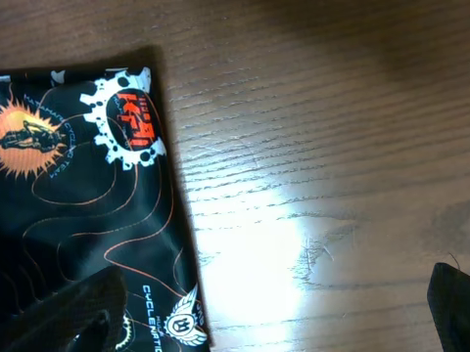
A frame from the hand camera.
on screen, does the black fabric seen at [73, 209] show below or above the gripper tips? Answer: Above
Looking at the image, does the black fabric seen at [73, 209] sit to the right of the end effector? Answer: No
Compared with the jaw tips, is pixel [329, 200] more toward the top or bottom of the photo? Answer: Top
